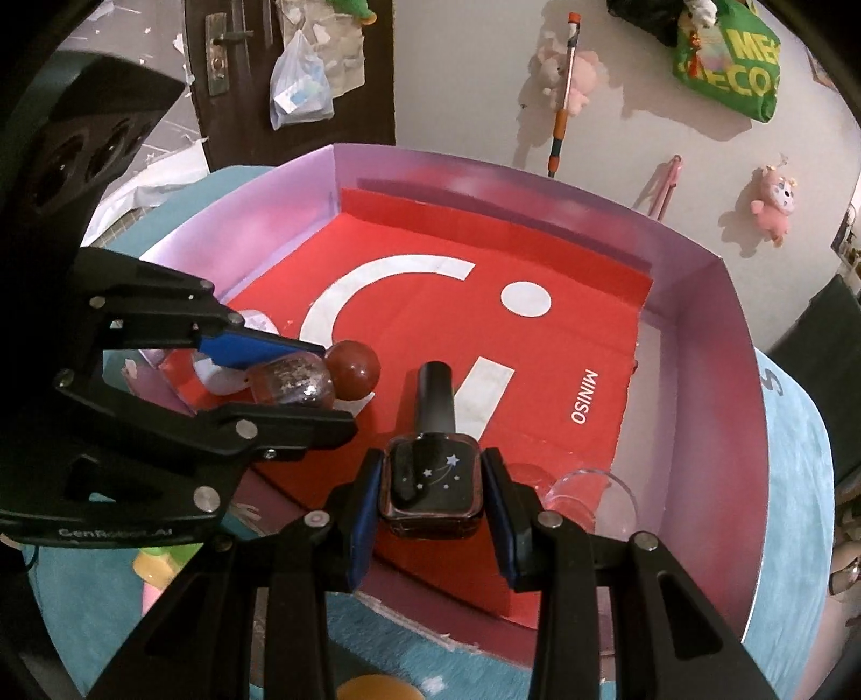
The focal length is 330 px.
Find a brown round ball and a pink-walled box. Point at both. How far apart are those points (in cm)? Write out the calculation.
Brown round ball: at (351, 361), depth ≈ 13.1 cm
Pink-walled box: at (692, 455), depth ≈ 11.9 cm
Difference in the image plane ≈ 16.5 cm
Depth difference = 13.1 - 11.9 = 1.2 cm
Total distance = sqrt(difference in the image plane^2 + depth difference^2) = sqrt(16.5^2 + 1.2^2) = 16.5 cm
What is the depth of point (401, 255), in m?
0.226
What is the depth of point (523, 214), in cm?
20.0
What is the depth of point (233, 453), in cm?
7.7
